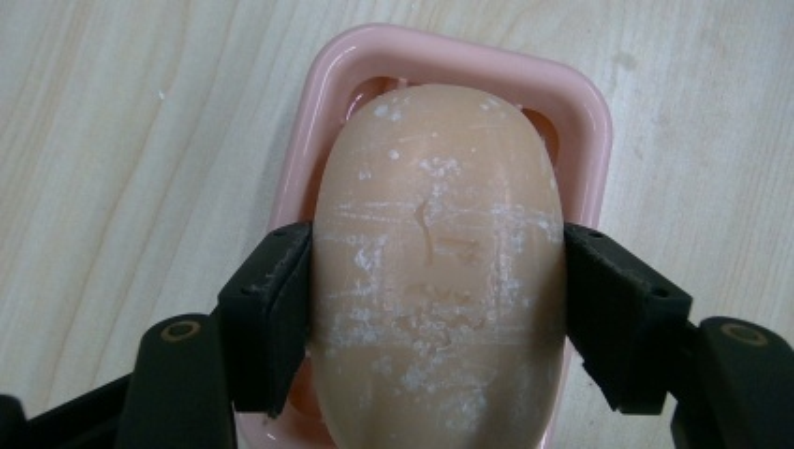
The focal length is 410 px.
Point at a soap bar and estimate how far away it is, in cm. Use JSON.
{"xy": [437, 337], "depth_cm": 7.2}
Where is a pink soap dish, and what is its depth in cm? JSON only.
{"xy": [381, 58], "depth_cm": 11.4}
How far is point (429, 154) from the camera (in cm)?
7.9
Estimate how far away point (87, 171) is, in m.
0.141
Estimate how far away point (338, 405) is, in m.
0.076
